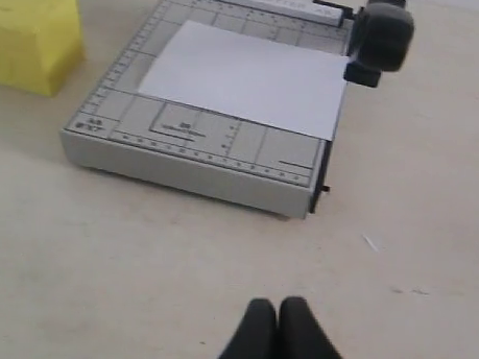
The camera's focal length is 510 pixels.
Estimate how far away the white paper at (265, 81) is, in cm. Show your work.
Real size ≈ 15.1 cm
Edge pixels: (158, 56), (340, 99)
Size in the image = sqrt((340 - 158)^2 + (99 - 56)^2) = 187 px
Depth = focal length * real size / size in the image = 510 * 15.1 / 187 = 41.2 cm
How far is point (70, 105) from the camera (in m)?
0.42
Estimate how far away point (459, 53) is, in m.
0.54
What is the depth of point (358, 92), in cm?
47.6
